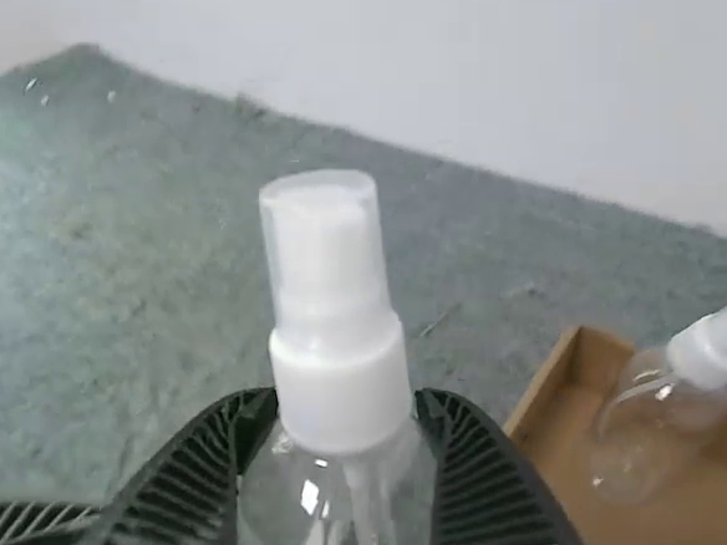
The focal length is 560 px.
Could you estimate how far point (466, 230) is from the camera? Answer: approximately 48.3 cm
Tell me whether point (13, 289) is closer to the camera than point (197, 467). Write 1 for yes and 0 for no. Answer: 0
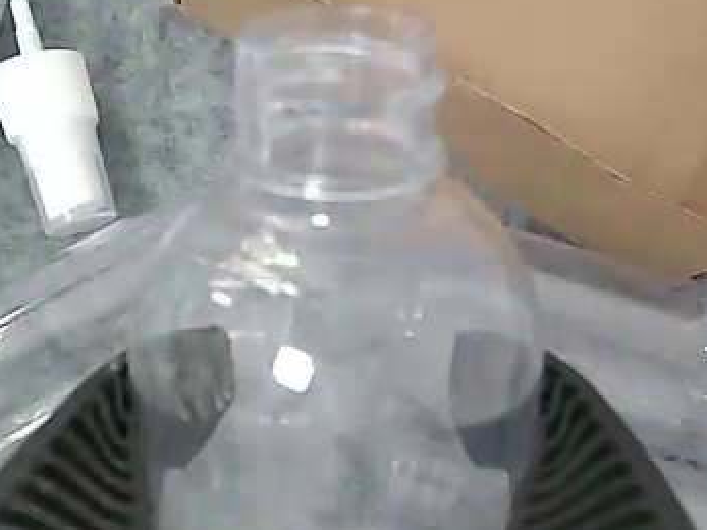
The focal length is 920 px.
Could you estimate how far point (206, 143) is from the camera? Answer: approximately 26.9 cm
